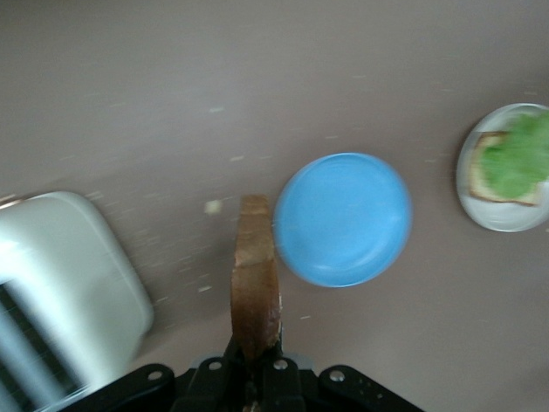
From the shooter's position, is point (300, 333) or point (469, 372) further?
point (469, 372)

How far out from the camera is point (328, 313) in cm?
53.8

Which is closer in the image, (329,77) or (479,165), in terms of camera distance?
(329,77)

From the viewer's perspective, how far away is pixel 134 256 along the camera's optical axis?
0.47 metres

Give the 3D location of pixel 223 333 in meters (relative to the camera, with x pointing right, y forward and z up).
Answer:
(-0.079, 0.515, -0.196)

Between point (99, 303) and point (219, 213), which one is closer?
point (99, 303)

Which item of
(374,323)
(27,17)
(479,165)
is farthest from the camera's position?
(374,323)

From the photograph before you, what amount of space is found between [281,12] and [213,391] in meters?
0.47

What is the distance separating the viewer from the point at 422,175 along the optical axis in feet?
1.71

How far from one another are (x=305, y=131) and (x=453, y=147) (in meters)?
0.24

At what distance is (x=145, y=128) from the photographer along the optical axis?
0.45 meters

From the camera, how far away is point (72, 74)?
42.1 centimetres

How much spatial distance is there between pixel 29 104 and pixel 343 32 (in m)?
0.42

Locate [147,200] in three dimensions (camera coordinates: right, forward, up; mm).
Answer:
(-173, 462, 8)

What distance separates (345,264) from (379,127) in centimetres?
21.2

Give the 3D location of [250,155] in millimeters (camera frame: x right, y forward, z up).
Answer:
(-34, 473, 70)

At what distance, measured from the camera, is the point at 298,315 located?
20.86 inches

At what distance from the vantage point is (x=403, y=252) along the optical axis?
54.0cm

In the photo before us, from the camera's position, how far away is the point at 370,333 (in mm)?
557

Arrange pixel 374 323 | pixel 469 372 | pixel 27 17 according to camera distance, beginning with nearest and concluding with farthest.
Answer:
1. pixel 27 17
2. pixel 374 323
3. pixel 469 372

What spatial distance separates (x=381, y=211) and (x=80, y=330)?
413 millimetres

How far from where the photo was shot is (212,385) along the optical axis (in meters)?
0.10

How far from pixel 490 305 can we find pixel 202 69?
0.61 meters
